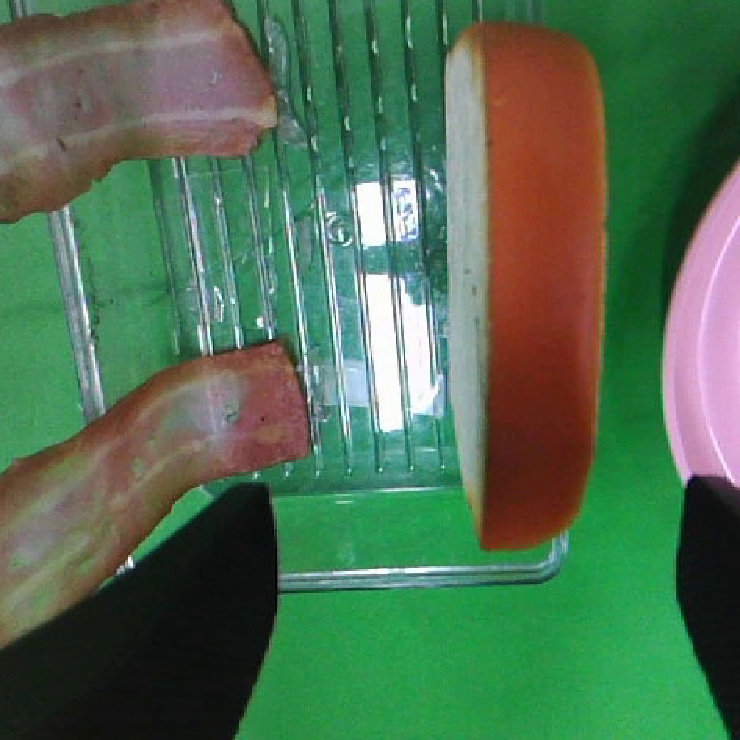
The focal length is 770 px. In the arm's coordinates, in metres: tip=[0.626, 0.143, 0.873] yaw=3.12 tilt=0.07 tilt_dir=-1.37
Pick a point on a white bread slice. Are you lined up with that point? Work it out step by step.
White bread slice: at (524, 96)
Going straight down, the gripper lands at: (474, 505)
Gap right in the image ~ 0.007 m
Gap up in the image ~ 0.066 m
Image right, in the arm's axes = (cos(yaw), sin(yaw)) = (cos(3.12), sin(3.12)) = (-1.000, 0.022)
Image up, in the arm's axes = (-sin(yaw), cos(yaw)) = (-0.022, -1.000)
Move = gap right * image right + gap up * image up = 0.007 * (-1.000, 0.022) + 0.066 * (-0.022, -1.000) = (-0.008, -0.066) m
Goal = tip + move = (0.626, 0.143) + (-0.008, -0.066) = (0.618, 0.077) m
Distance to move = sqrt((-0.008)**2 + (-0.066)**2) = 0.066 m
Lined up (within 0.02 m)? 0.066 >= 0.02, so no
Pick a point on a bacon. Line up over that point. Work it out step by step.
Bacon: at (61, 518)
Going straight down, the gripper lands at: (474, 505)
Gap right in the image ~ -0.108 m
Gap up in the image ~ -0.042 m
Image right, in the arm's axes = (cos(yaw), sin(yaw)) = (cos(3.12), sin(3.12)) = (-1.000, 0.022)
Image up, in the arm's axes = (-sin(yaw), cos(yaw)) = (-0.022, -1.000)
Move = gap right * image right + gap up * image up = -0.108 * (-1.000, 0.022) + (-0.042) * (-0.022, -1.000) = (0.109, 0.040) m
Goal = tip + move = (0.626, 0.143) + (0.109, 0.040) = (0.735, 0.183) m
Distance to move = sqrt(0.109**2 + 0.040**2) = 0.116 m
Already lined up (within 0.02 m)? 0.116 >= 0.02, so no
